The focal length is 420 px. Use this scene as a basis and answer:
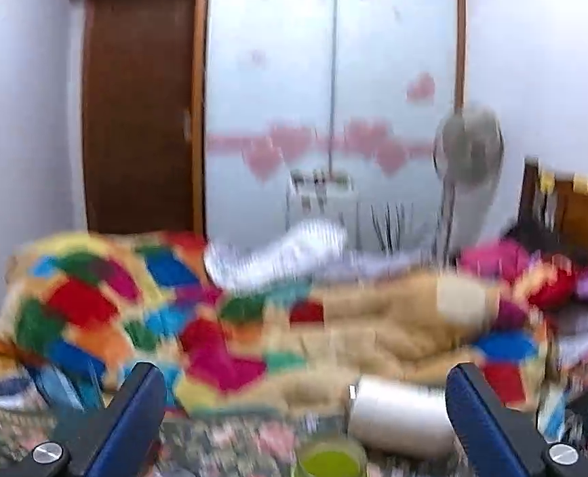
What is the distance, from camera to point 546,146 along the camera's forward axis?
1572mm

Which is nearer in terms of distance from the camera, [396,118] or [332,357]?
[332,357]

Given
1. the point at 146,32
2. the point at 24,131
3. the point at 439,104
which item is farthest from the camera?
the point at 146,32

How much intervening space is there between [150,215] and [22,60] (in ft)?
4.764

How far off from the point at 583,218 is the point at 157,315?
4.902 feet

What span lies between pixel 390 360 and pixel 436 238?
1722 mm

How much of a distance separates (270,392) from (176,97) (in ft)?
8.073

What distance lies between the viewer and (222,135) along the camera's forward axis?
224.3cm

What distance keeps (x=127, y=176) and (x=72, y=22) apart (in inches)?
49.43

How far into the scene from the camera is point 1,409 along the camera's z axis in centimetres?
62.4

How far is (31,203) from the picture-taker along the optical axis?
2.109m

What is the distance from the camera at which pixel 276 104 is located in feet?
7.305

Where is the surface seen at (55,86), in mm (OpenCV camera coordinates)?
(-1583, -1024, 2312)

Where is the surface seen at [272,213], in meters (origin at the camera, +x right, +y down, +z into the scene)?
(-0.120, -0.146, 2.385)

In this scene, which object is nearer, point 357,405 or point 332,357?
point 357,405

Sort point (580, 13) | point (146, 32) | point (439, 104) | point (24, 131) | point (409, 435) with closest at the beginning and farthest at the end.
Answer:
point (409, 435) → point (580, 13) → point (24, 131) → point (439, 104) → point (146, 32)

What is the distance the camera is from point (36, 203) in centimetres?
218.3

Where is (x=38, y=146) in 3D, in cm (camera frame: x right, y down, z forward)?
(-156.5, -57.8, 216.9)

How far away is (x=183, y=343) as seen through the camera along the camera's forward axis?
89.6 centimetres

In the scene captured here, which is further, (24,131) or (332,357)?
(24,131)

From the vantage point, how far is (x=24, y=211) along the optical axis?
2021mm

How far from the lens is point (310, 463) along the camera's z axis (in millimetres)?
281

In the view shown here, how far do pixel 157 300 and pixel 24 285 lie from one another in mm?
360
